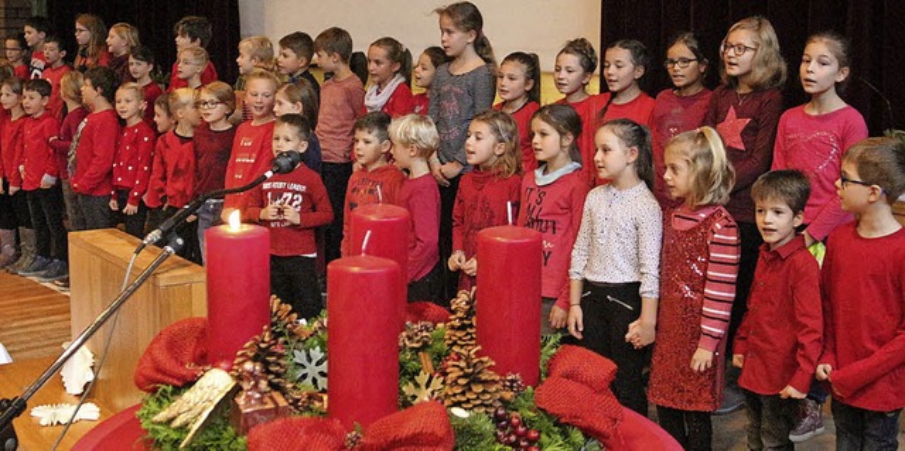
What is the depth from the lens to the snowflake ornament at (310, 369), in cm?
131.3
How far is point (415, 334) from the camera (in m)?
1.318
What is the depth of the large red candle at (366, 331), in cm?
110.4
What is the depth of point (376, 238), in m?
1.343
